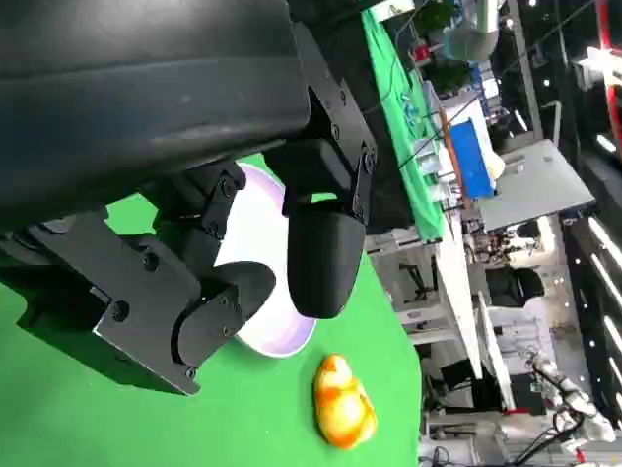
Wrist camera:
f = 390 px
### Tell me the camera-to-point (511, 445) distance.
Around 189.4 cm.

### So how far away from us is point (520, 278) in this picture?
Around 327.6 cm.

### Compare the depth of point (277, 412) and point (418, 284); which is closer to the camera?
Point (277, 412).

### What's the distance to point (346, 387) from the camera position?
Around 45.4 cm.

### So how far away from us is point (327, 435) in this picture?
Around 42.7 cm.

